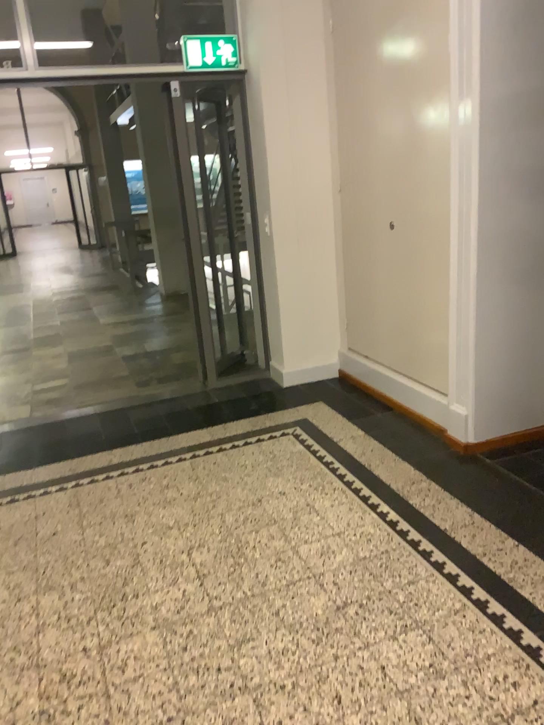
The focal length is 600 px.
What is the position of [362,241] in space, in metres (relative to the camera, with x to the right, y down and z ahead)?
(0.60, -0.74, 3.92)

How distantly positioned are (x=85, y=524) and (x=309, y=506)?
104 cm

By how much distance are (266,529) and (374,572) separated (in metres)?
0.54

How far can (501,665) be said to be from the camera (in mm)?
1825

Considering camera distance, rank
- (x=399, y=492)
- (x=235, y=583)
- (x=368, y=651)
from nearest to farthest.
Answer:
(x=368, y=651)
(x=235, y=583)
(x=399, y=492)

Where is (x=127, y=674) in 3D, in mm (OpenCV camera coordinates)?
(-456, 1017, 1917)

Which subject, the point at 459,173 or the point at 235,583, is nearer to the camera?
the point at 235,583

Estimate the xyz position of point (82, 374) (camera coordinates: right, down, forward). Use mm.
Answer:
(-1545, 158, 4938)

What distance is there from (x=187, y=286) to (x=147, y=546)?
2.22m

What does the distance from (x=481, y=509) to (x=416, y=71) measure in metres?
2.16

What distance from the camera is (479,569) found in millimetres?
2250

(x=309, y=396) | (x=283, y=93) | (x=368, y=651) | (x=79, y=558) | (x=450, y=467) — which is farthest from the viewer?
(x=309, y=396)

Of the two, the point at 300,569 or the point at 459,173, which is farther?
the point at 459,173

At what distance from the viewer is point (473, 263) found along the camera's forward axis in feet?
9.53

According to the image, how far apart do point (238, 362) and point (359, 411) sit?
131 cm

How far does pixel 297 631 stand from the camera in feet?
6.66

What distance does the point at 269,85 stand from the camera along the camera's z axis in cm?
380

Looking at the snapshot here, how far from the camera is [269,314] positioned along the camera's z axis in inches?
170

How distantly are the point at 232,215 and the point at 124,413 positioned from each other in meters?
1.85

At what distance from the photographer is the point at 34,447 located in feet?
12.2

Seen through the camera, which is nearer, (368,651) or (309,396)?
(368,651)

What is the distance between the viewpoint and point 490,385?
3.06 m

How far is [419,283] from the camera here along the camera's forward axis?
3.35 meters
